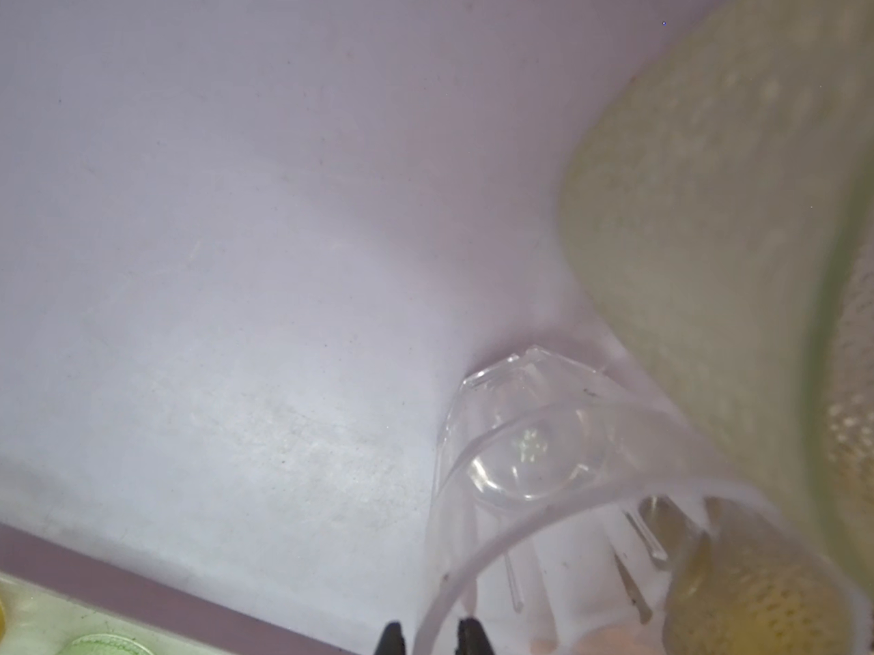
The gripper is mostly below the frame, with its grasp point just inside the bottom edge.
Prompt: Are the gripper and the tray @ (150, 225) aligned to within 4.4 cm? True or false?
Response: false

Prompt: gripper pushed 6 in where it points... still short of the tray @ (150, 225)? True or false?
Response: false

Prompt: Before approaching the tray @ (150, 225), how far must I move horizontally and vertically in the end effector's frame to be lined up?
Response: left 8.6 cm / up 6.6 cm

